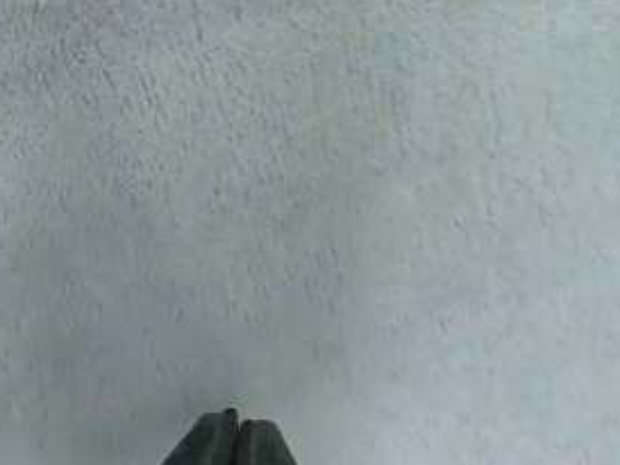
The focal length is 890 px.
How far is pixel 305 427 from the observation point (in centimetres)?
16.9

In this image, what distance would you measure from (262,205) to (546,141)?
1.94 inches

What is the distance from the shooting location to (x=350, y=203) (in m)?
0.152

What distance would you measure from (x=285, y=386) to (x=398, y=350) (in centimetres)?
2.2

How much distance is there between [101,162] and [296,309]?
43mm

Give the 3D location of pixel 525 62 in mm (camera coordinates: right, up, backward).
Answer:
(34, 27, -148)

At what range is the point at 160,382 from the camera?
15.8cm

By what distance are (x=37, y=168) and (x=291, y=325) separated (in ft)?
0.170

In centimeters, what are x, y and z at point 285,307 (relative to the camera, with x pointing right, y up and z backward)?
(-0.5, -1.4, -15.8)

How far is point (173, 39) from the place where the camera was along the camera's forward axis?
13.5cm

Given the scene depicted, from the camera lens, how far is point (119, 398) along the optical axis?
0.158 m

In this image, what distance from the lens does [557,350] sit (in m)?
0.173

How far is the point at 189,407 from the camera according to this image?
0.162 metres

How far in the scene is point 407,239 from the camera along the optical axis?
0.515 ft

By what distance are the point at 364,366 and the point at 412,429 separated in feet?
0.062

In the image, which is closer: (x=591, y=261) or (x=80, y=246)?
(x=80, y=246)

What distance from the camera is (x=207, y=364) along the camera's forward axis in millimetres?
159

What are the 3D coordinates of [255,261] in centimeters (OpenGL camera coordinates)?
(-0.9, -0.5, -15.3)

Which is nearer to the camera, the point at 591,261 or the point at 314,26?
the point at 314,26

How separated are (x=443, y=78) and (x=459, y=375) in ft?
0.191
